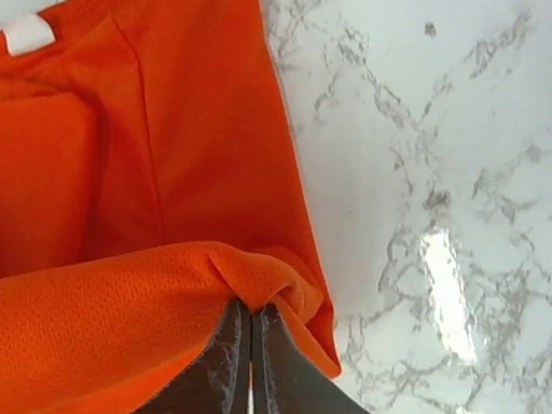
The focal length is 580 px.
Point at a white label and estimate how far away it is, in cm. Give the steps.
Pixel: (28, 34)
Opposite edges: (6, 40), (49, 26)
Span in pixels = √((49 - 6)² + (40 - 26)²) = 45 px
True span ≈ 2.4 cm
Depth = focal length · true span / span in pixels = 580 · 2.4 / 45 = 30.9 cm
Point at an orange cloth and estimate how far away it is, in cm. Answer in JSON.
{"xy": [120, 152], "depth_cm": 29.4}
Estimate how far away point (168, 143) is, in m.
0.29
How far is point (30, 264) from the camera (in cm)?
29.7
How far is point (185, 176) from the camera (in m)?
0.29
